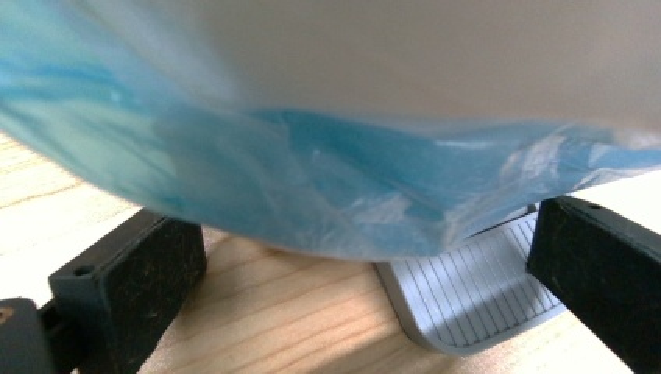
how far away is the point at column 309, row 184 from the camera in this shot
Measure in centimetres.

Somewhere near 8.9 cm.

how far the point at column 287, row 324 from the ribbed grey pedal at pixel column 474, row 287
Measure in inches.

Looks like 2.2 in.

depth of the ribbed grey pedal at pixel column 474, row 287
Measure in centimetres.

It's 9.9 cm away.

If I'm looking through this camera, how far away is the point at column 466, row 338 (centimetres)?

It's about 9.4 cm away.

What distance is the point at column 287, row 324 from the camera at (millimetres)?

That's 93 mm.

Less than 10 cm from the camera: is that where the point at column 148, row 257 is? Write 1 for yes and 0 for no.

1

